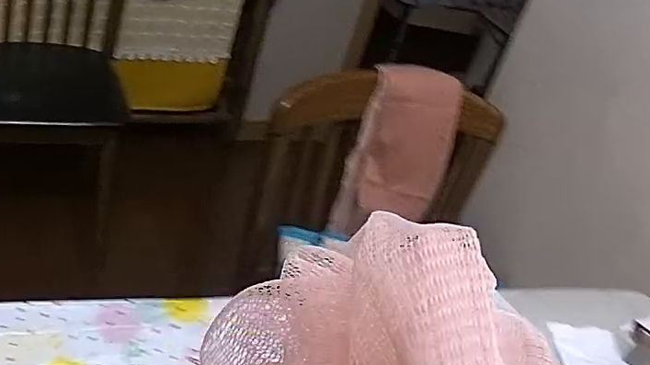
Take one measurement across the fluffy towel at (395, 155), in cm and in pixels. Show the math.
True size ≈ 16.3 cm
Edges: (356, 142), (444, 172)
Apparent size = √((444 − 356)² + (172 − 142)²) = 93 px
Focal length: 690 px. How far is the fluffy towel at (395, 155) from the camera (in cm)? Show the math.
Distance from the camera = focal length × true size ÷ apparent size = 690 × 16.3 ÷ 93 = 120.9 cm
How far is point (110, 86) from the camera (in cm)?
148.0
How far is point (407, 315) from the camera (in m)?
0.11
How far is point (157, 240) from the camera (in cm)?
170.8
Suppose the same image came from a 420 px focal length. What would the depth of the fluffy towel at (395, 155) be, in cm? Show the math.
Distance from the camera = focal length × true size ÷ apparent size = 420 × 16.3 ÷ 93 = 73.6 cm
